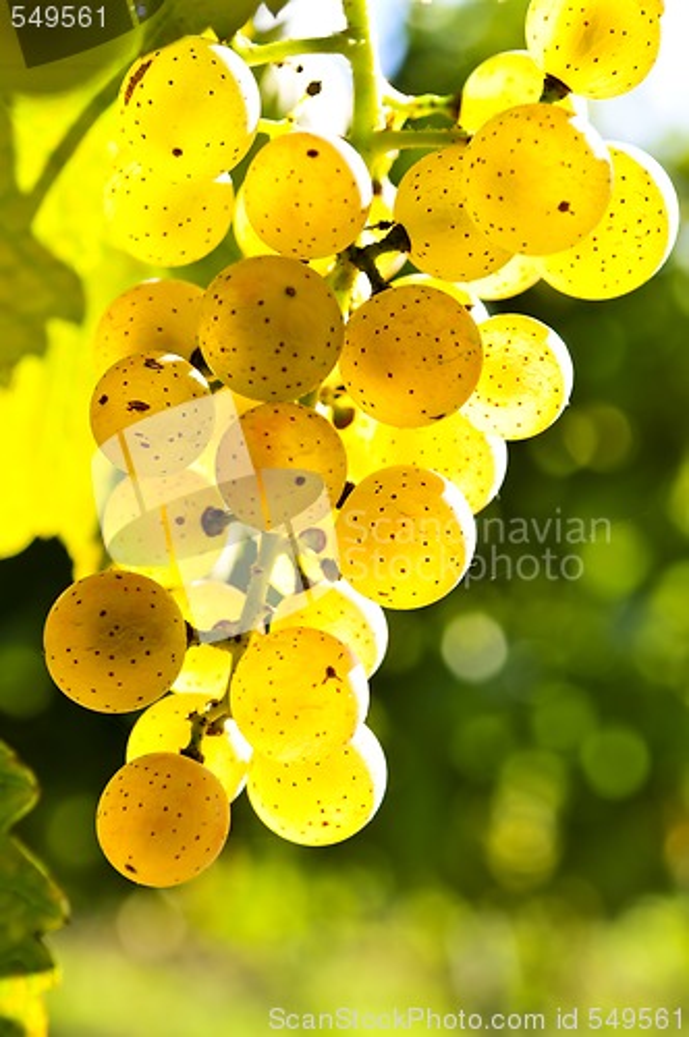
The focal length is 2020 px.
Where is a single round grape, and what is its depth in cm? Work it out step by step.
Position in the image: (430, 453)
Endpoints: (341, 434), (505, 467)
Span in the image = sqrt((505 - 341)^2 + (467 - 434)^2) = 167 px
Actual span ≈ 1.6 cm
Distance from the camera = focal length * actual span / span in the image = 2020 * 1.6 / 167 = 19.4 cm
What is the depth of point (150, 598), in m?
0.175
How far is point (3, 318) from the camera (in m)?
0.213
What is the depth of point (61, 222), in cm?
21.4
